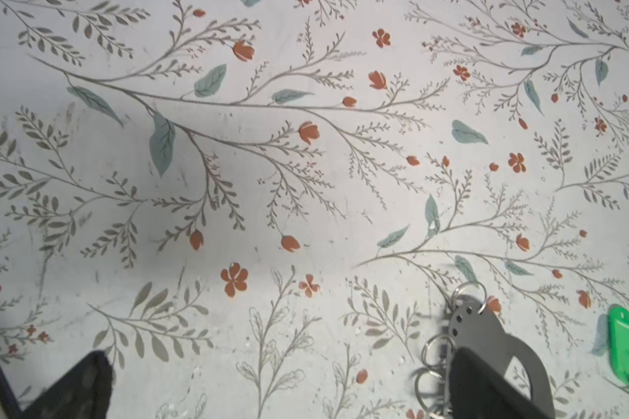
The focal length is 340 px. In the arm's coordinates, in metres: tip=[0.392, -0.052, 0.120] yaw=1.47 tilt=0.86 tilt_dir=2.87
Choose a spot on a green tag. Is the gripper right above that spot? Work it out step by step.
Green tag: at (626, 356)
Going straight down, the gripper lands at: (238, 345)
Offset right in the picture: about 0.267 m
Offset up in the picture: about -0.012 m
Picture right, in the arm's axes = (cos(yaw), sin(yaw)) = (cos(1.47), sin(1.47)) = (0.101, 0.995)
Picture up, in the arm's axes = (-sin(yaw), cos(yaw)) = (-0.995, 0.101)
Move = offset right * picture right + offset up * picture up = 0.267 * (0.101, 0.995) + (-0.012) * (-0.995, 0.101) = (0.039, 0.264) m
Goal = tip + move = (0.392, -0.052) + (0.039, 0.264) = (0.431, 0.212) m
Length of the move = sqrt(0.039^2 + 0.264^2) = 0.267 m
Lined up (within 0.02 m)? 0.267 >= 0.02, so no
